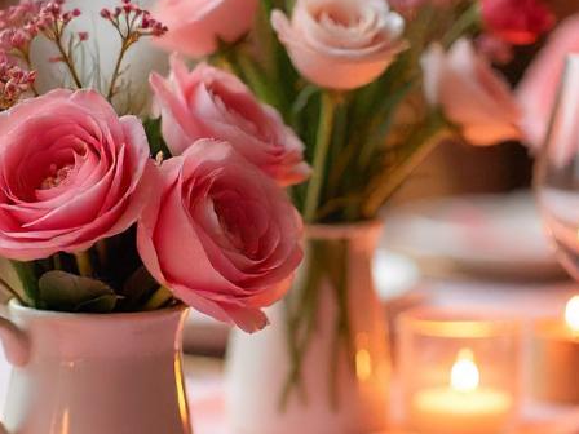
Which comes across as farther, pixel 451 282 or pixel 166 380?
pixel 451 282

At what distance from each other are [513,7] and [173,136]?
0.29m

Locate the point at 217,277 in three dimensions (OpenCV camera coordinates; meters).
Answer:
(-0.03, 0.03, 0.83)

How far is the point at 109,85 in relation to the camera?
0.91 meters

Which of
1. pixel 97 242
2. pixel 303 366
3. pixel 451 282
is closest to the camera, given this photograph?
pixel 97 242

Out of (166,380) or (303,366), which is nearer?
(166,380)

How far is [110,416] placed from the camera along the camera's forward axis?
88 cm

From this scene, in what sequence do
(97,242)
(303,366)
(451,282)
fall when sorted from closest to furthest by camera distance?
(97,242), (303,366), (451,282)

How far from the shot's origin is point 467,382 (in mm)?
1149

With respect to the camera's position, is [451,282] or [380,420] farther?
[451,282]

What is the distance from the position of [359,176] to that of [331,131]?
4 centimetres

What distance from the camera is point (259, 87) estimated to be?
1.11 metres

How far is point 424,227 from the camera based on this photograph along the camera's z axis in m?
1.87

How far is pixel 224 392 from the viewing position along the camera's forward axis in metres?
1.25

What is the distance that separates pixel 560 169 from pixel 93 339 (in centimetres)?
30

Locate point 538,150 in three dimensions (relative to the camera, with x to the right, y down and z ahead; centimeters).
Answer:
(17, -5, 116)

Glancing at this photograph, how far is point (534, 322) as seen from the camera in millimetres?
1331

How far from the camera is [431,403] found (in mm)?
1140

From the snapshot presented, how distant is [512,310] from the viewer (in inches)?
62.0

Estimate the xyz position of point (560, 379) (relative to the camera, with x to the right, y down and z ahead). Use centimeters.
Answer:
(20, 12, 124)

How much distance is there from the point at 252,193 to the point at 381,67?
163 mm

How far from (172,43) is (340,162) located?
0.15 meters

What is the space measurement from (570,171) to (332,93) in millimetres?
159
